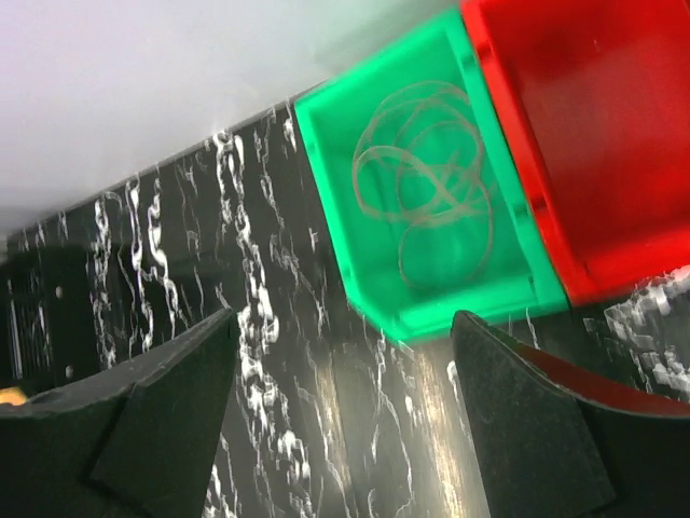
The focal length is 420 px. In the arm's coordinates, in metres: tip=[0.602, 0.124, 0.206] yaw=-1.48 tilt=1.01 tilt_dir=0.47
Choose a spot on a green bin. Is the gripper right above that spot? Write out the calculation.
Green bin: pixel (356, 260)
Going straight down, the gripper lands at: (460, 298)
Gap right in the image ≈ -0.059 m
Gap up in the image ≈ 0.025 m
Image right, in the arm's axes = (cos(yaw), sin(yaw)) = (cos(-1.48), sin(-1.48)) = (0.091, -0.996)
Image up, in the arm's axes = (-sin(yaw), cos(yaw)) = (0.996, 0.091)
Move = gap right × image right + gap up × image up = -0.059 × (0.091, -0.996) + 0.025 × (0.996, 0.091) = (0.020, 0.061) m
Target = tip + move = (0.602, 0.124) + (0.020, 0.061) = (0.622, 0.185) m
Distance to move = √(0.020² + 0.061²) = 0.064 m
Lined up (within 0.02 m)? 0.064 ≥ 0.02, so no
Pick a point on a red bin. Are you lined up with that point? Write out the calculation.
Red bin: pixel (582, 130)
Going straight down, the gripper lands at: (460, 298)
Gap right in the image ≈ 0.073 m
Gap up in the image ≈ 0.107 m
Image right, in the arm's axes = (cos(yaw), sin(yaw)) = (cos(-1.48), sin(-1.48)) = (0.091, -0.996)
Image up, in the arm's axes = (-sin(yaw), cos(yaw)) = (0.996, 0.091)
Move = gap right × image right + gap up × image up = 0.073 × (0.091, -0.996) + 0.107 × (0.996, 0.091) = (0.113, -0.063) m
Target = tip + move = (0.602, 0.124) + (0.113, -0.063) = (0.715, 0.061) m
Distance to move = √(0.113² + (-0.063)²) = 0.129 m
Lined up (within 0.02 m)? 0.129 ≥ 0.02, so no
